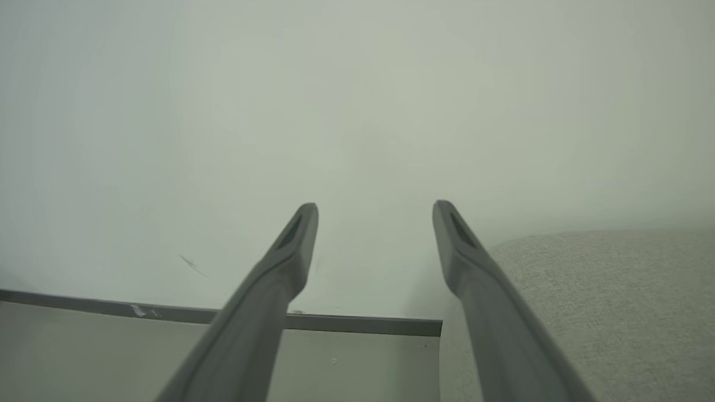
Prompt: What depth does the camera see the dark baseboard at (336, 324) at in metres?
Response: 0.577 m

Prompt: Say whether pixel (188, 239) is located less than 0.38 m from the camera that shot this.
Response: no

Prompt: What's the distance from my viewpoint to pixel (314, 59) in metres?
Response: 0.324 m

